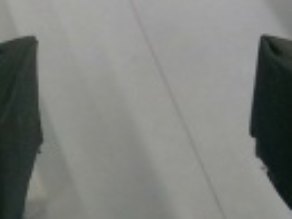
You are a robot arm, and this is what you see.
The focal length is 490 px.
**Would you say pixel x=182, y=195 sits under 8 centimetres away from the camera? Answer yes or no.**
No.

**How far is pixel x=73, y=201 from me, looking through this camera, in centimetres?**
17.3 centimetres.

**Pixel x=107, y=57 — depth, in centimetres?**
19.5 centimetres.

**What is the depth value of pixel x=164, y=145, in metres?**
0.182 metres.

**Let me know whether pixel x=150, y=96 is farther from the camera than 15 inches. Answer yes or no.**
No.

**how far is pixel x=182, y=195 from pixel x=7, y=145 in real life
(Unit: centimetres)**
10.7 centimetres.

